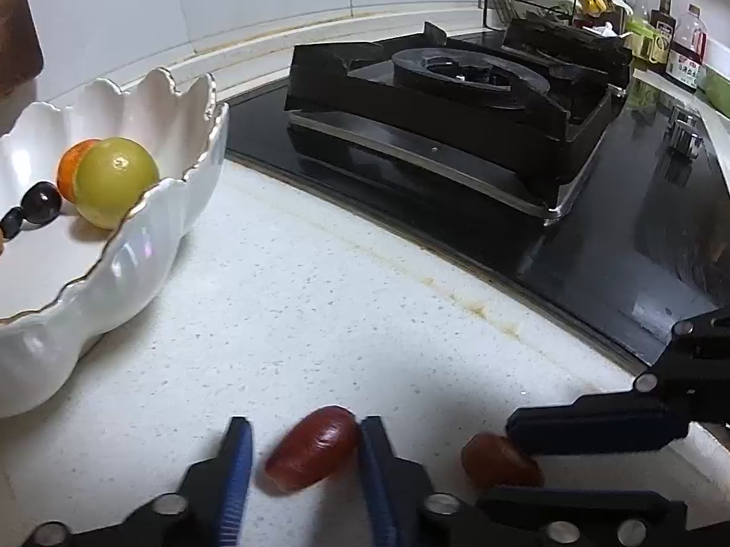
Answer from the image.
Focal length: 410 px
Cutting the photo along a vertical line between the red date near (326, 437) and the blueberry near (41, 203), which half, right or left, would the red date end up in?
right
Scanning this photo from top to bottom, which of the blueberry or the red date do you reach last?
the red date
If the blueberry stays put and the red date is nudged so they touch, which way is the red date nudged, right or left, as the camera sees it?
left
